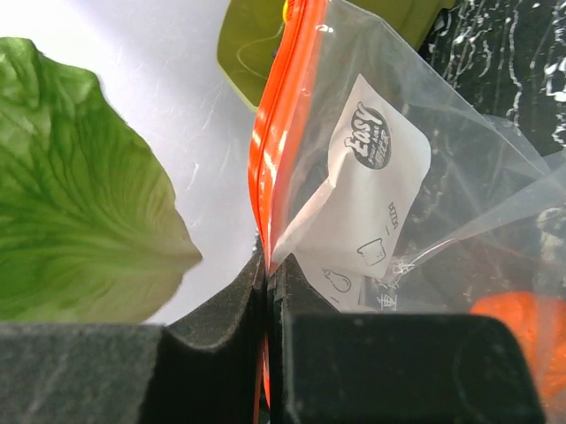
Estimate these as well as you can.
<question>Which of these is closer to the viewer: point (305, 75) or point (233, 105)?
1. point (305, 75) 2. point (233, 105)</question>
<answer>1</answer>
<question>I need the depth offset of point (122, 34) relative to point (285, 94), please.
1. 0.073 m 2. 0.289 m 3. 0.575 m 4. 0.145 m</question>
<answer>3</answer>
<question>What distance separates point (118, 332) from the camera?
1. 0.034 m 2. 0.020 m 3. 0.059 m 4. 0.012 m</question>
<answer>1</answer>
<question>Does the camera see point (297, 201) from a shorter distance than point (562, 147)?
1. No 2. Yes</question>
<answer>2</answer>
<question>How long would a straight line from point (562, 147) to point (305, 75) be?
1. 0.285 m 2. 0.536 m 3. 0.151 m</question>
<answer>1</answer>
